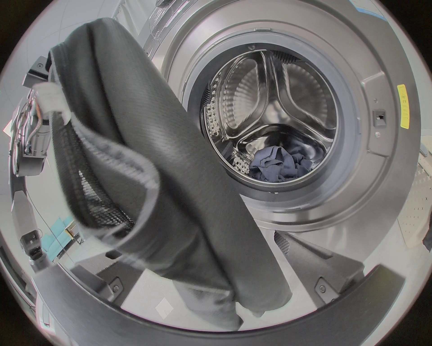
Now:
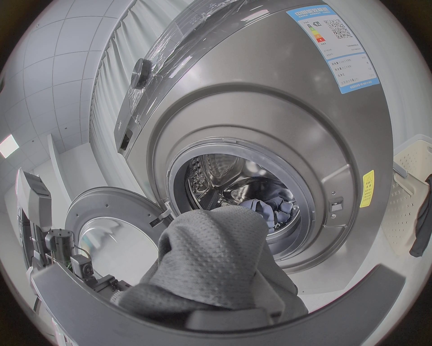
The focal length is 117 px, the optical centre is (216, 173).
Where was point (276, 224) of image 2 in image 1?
[297, 176]
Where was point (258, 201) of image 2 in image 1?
[279, 148]
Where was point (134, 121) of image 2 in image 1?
[153, 39]
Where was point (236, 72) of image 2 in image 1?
out of view
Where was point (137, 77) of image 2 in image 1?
out of view
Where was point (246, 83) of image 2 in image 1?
out of view
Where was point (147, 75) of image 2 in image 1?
out of view
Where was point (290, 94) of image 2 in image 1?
out of view
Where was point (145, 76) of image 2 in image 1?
out of view
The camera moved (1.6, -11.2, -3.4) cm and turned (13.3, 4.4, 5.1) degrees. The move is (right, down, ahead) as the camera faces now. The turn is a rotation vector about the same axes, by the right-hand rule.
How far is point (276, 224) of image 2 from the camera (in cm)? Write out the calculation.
Match in image 1: (297, 176)
Lens distortion: too large to triangulate
Depth ≈ 34.3 cm
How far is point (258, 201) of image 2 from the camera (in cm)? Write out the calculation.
Match in image 1: (279, 148)
Lens distortion: too large to triangulate
Depth ≈ 38.7 cm
